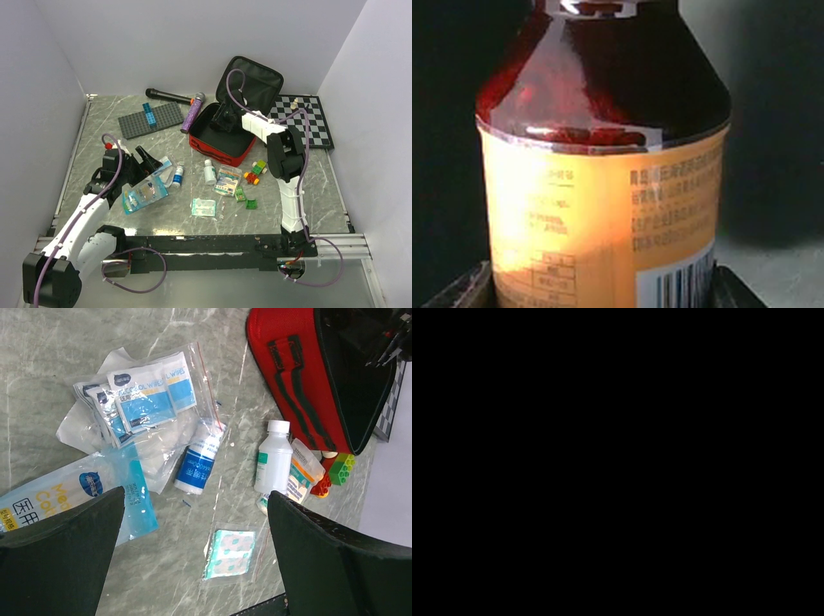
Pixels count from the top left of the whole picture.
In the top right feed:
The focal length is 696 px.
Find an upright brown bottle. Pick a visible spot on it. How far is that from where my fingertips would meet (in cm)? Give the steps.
Where the fingertips would meet: at (605, 274), depth ≈ 14.9 cm
Upright brown bottle: at (602, 176), depth ≈ 10.7 cm
Forward = object depth - fingertip depth = 10.7 - 14.9 = -4.2 cm
Right of the fingertips ≈ 0.1 cm
Down from the fingertips ≈ -2.0 cm
Straight-line distance = √(forward² + right² + down²) = √((-4.2)² + 0.1² + (-2.0)²) = 4.7 cm
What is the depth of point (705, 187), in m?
0.116
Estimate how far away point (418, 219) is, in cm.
18.1
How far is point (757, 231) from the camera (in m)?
0.172
